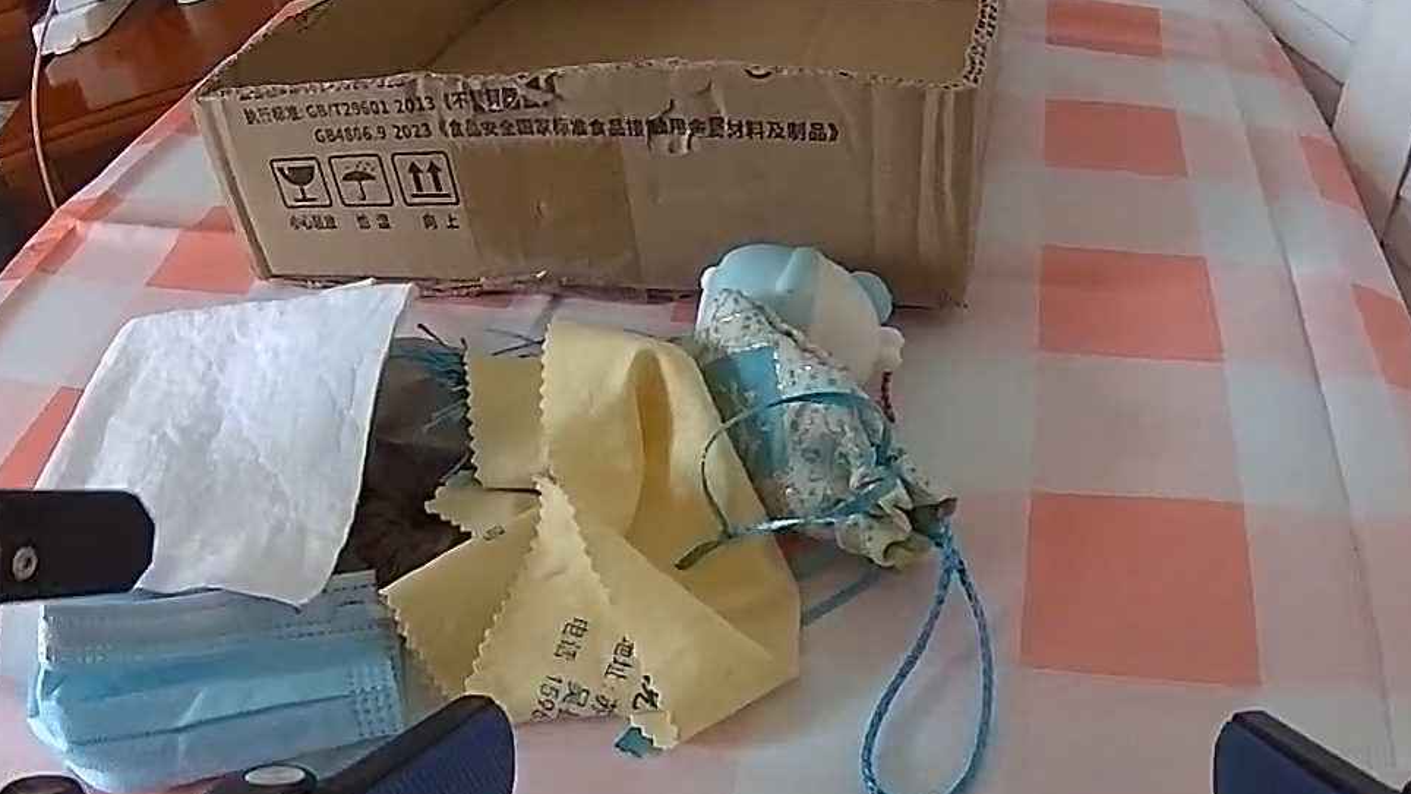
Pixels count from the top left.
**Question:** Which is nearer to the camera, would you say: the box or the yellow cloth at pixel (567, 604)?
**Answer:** yellow cloth

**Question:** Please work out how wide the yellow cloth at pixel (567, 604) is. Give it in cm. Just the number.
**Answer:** 8.6

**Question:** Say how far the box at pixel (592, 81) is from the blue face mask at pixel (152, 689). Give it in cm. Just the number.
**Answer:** 19.2

